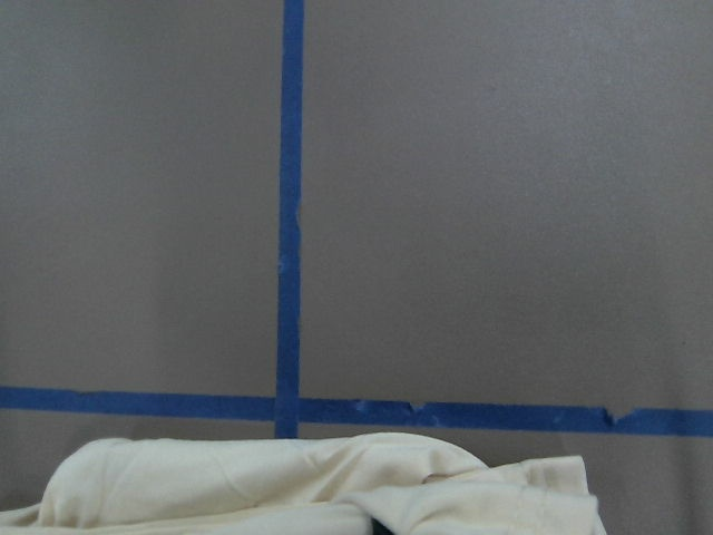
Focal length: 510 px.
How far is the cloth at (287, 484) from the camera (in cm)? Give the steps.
Actual size: about 20.7 cm
Edges: (48, 484), (586, 484)
Size in the image = 586 - 48 = 538 px
Distance from the camera = focal length * actual size / size in the image = 510 * 20.7 / 538 = 19.6 cm
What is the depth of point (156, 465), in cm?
20.2
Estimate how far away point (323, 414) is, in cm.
21.0
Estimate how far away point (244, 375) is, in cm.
21.7
